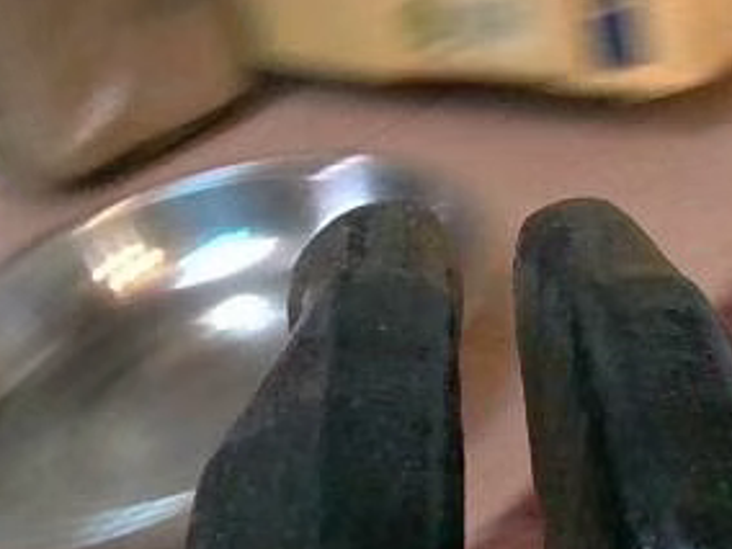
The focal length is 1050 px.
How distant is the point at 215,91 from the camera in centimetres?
44.0

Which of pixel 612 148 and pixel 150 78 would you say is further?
pixel 150 78

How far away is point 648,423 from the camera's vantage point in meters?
0.064

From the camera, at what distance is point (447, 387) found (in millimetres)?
69

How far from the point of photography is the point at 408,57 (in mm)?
381

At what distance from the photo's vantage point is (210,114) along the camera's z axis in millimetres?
444

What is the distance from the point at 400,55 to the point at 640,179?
0.365 ft

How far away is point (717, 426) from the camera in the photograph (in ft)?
0.207

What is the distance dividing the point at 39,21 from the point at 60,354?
14.7 cm

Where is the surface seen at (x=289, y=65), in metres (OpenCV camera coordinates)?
(-0.033, -0.091, 0.445)

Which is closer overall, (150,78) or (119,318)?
(119,318)

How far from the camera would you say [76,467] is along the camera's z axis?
0.270 metres

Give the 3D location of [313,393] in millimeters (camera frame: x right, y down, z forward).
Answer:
(-3, 8, 68)

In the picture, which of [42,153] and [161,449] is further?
[42,153]

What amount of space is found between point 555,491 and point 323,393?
19 millimetres

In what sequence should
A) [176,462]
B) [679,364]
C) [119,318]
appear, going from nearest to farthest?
[679,364]
[176,462]
[119,318]

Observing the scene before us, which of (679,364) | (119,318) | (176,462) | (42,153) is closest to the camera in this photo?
(679,364)

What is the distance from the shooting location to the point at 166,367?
0.297 meters

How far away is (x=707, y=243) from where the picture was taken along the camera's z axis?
281mm

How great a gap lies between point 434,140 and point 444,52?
3.4 cm

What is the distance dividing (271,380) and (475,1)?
29.3 centimetres

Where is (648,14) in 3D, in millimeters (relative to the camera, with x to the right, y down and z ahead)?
(86, -79, 306)

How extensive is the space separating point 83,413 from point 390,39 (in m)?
0.180
